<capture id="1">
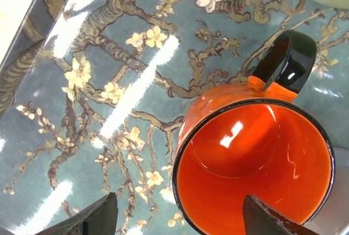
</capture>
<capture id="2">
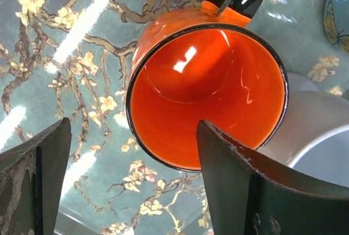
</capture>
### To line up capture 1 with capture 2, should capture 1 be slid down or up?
Up

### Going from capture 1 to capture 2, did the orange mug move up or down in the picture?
Up

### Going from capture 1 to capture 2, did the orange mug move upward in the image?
Yes

